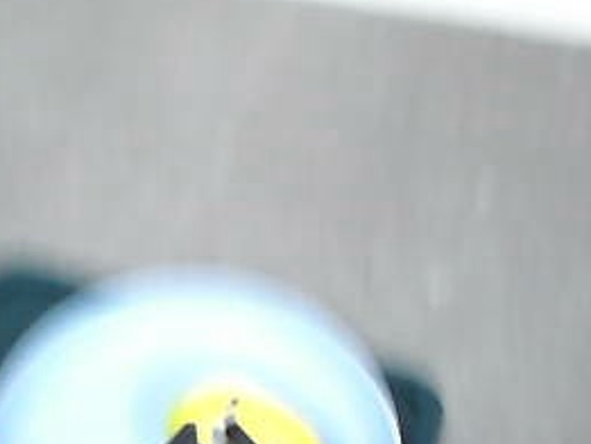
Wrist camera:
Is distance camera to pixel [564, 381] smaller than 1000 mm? Yes
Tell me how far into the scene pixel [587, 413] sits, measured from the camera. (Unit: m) About 0.543 m.
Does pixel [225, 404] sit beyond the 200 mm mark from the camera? Yes
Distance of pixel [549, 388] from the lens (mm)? The depth is 553 mm.
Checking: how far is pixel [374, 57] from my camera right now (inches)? Somewhere near 29.5 in.
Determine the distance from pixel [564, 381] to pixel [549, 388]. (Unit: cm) approx 1.1 cm
